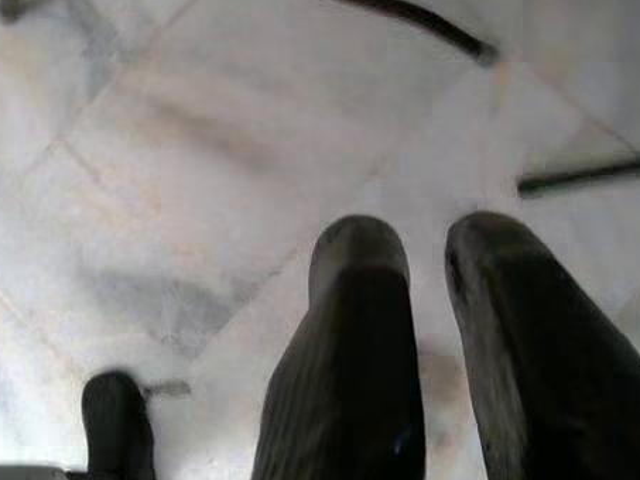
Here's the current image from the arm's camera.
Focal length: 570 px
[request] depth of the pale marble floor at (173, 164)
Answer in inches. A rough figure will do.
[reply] 28 in.
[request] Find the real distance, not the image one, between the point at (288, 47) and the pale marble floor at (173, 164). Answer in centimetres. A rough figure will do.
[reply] ~20 cm
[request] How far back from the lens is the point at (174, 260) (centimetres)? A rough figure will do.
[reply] Roughly 69 cm from the viewpoint.
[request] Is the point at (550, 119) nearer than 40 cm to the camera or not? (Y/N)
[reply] N
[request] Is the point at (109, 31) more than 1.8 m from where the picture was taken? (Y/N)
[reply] N
